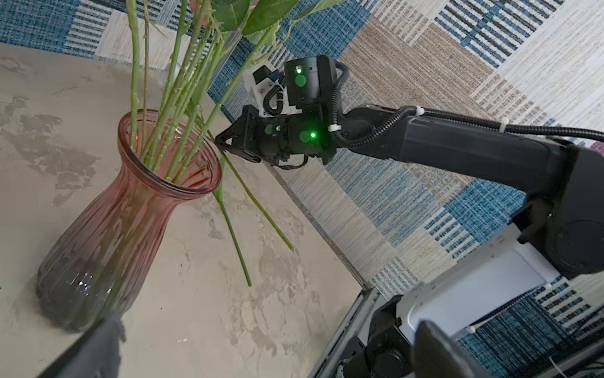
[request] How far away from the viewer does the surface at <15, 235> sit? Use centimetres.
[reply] From the viewpoint of this photo, the surface at <15, 235> is 35.4 centimetres away.
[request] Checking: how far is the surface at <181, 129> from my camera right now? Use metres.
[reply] The surface at <181, 129> is at a depth of 0.324 metres.
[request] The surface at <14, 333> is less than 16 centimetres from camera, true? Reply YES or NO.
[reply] NO
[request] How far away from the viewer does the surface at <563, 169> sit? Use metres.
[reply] From the lens, the surface at <563, 169> is about 0.393 metres away.
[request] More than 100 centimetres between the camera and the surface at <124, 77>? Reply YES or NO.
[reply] NO
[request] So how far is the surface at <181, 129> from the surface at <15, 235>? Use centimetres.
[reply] The 3D distance between the surface at <181, 129> and the surface at <15, 235> comes to 22.9 centimetres.
